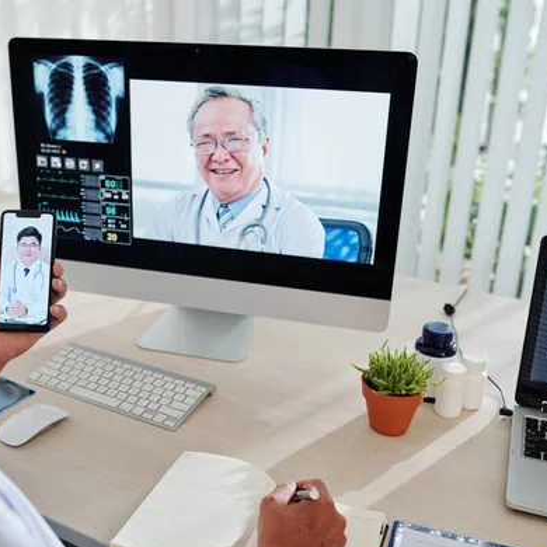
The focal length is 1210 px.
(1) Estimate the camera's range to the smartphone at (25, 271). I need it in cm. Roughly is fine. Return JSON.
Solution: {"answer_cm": 165}
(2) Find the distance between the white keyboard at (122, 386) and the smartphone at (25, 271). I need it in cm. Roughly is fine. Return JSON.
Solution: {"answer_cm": 22}
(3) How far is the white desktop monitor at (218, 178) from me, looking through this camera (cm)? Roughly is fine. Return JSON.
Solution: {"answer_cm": 172}
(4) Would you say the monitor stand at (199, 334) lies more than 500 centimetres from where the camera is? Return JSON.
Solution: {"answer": false}
